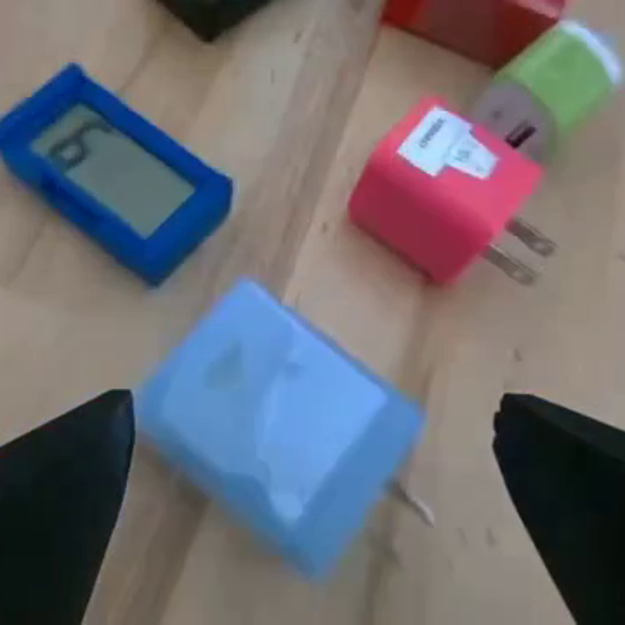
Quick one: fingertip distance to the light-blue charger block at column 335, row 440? I estimate 1.4 centimeters.
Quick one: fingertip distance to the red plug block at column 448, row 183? I estimate 7.3 centimeters.
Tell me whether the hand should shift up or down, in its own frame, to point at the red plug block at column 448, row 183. Move the gripper up.
